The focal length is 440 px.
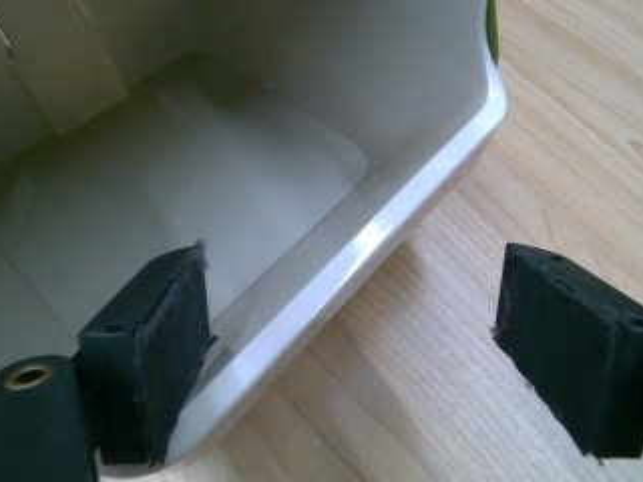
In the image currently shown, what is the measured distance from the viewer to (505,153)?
192mm

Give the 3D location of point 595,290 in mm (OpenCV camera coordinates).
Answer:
(48, 9, 77)

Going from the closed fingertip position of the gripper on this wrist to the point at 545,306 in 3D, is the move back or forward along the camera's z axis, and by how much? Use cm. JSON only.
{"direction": "back", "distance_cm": 2.9}

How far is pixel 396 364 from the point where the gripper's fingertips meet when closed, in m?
0.049

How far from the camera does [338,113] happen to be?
0.617 ft

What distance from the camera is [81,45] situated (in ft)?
0.597

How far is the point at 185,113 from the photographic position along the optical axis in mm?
201

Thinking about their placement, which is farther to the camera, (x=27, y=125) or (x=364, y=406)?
(x=27, y=125)

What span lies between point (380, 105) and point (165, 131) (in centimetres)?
9.7

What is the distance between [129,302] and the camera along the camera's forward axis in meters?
0.072

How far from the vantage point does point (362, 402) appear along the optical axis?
0.455ft

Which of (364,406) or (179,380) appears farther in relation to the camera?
(364,406)

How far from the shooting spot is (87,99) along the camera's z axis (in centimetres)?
19.6

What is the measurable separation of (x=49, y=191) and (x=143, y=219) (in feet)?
0.149

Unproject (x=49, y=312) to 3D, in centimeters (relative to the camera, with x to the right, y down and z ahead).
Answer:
(-9.5, 2.5, 15.0)

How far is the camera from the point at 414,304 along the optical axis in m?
0.156

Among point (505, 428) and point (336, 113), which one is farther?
point (336, 113)

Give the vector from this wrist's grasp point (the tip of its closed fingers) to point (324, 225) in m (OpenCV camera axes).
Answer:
(-0.006, -0.014, 0.052)

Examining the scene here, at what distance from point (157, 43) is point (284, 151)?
0.282ft

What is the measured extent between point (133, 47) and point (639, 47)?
0.838 feet

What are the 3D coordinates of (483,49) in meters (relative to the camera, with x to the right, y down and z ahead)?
(0.045, -0.053, 0.121)

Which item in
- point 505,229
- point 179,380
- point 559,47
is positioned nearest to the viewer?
point 179,380

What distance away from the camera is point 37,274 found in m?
0.162

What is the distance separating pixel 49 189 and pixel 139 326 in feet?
0.486

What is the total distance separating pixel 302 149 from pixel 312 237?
48 millimetres

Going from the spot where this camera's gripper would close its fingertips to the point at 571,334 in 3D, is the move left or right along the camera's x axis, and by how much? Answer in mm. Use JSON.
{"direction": "right", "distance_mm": 36}

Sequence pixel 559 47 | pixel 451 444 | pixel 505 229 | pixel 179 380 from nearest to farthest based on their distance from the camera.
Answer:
pixel 179 380, pixel 451 444, pixel 505 229, pixel 559 47
